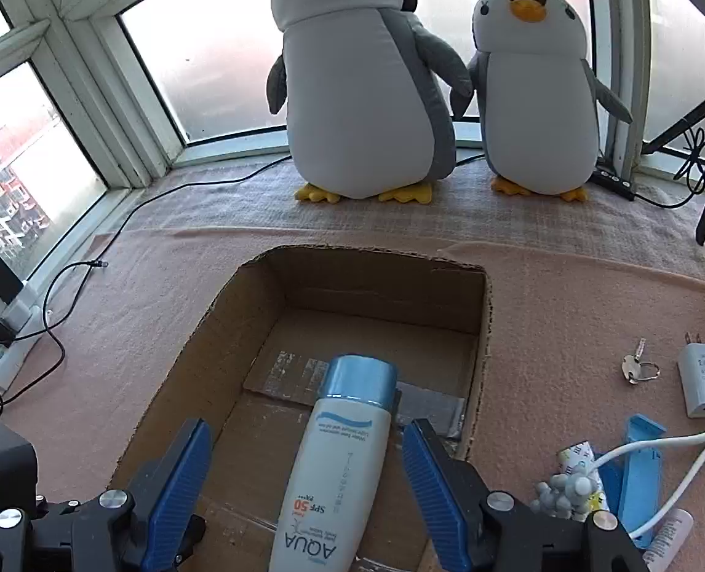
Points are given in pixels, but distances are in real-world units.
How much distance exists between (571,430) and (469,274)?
0.117m

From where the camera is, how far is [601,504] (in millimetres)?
142

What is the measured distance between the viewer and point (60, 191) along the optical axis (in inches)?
18.72

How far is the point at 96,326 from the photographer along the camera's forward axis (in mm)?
356

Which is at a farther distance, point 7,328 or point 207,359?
point 7,328

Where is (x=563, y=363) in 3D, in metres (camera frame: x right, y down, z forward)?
(0.145, 0.048, 0.227)

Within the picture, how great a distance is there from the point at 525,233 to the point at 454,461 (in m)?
0.280

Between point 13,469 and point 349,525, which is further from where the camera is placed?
point 349,525

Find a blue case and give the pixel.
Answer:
(640, 472)

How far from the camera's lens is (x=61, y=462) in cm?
23.9

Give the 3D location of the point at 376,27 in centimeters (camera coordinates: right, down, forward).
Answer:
(2.8, -22.7, 27.7)

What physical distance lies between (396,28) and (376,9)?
0.025 meters

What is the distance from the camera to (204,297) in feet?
1.125

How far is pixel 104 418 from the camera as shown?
0.267 m

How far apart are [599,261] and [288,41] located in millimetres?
341

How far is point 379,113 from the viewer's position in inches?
12.91

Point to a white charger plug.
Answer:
(702, 380)

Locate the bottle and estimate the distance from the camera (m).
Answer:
(335, 478), 0.174 m

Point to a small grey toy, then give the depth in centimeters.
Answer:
(563, 494), 13.3 centimeters

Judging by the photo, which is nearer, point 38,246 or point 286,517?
point 286,517

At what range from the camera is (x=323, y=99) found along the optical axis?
330 millimetres
